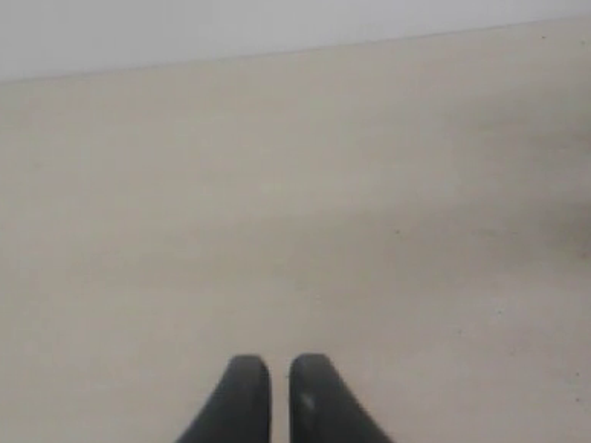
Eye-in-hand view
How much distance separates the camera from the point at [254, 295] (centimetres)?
Approx. 34.7 cm.
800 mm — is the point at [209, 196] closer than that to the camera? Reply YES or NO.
YES.
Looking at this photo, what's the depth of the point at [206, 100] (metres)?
Approx. 0.518 m.
